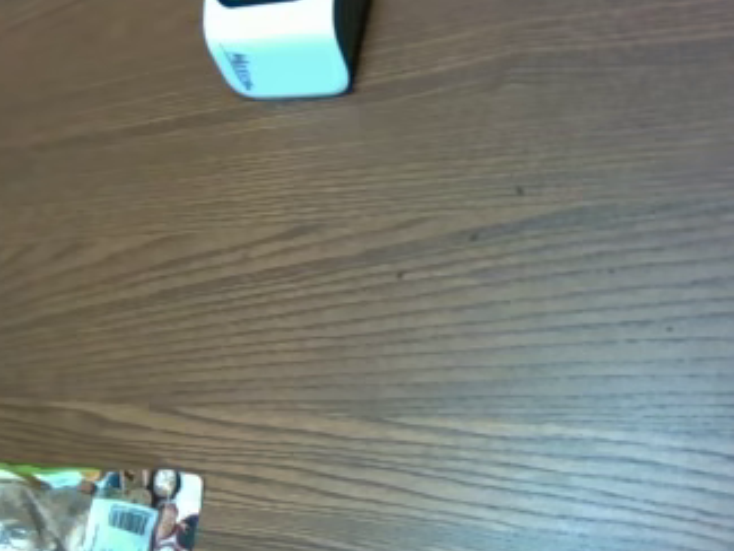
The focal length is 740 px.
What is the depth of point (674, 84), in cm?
38.6
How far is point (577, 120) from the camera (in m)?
0.403
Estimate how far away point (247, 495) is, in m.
0.429
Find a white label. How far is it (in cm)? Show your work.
Location: (120, 522)
Endpoints: (93, 537), (148, 550)
Apparent size = √((148 - 93)² + (550 - 537)²) = 57 px
Actual size ≈ 3.5 cm
Distance = focal length × actual size / apparent size = 740 × 3.5 / 57 = 45.4 cm
